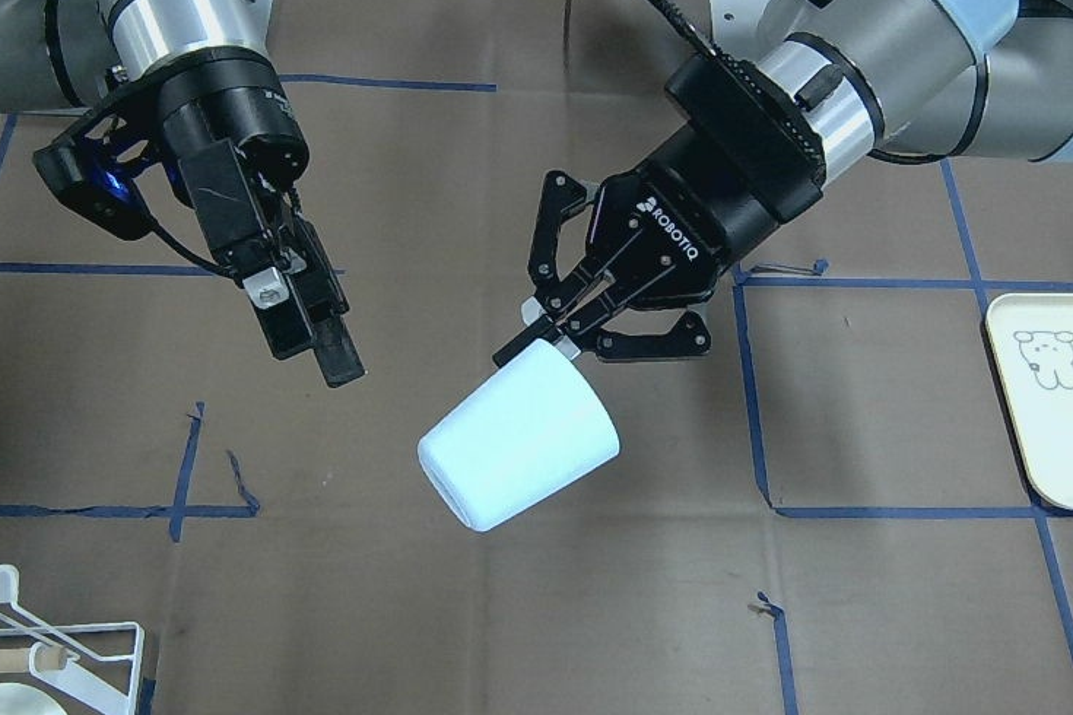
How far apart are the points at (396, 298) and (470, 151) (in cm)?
19.1
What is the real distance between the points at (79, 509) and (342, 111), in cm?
47.3
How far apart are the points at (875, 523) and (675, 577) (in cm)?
18.1
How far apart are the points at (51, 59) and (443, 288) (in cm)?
40.0
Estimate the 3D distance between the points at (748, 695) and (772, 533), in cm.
13.7
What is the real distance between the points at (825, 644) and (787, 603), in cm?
4.2
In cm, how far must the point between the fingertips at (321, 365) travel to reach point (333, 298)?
6.2
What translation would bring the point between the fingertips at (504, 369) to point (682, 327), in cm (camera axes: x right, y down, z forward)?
9.3, -2.2, -1.1
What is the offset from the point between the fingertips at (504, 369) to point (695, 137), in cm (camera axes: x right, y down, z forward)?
9.9, -11.9, -1.9
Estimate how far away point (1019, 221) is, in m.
1.04
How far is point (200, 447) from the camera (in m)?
0.87
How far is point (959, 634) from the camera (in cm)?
82.6
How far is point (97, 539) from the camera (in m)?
0.83
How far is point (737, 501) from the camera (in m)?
0.87
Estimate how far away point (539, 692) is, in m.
0.78
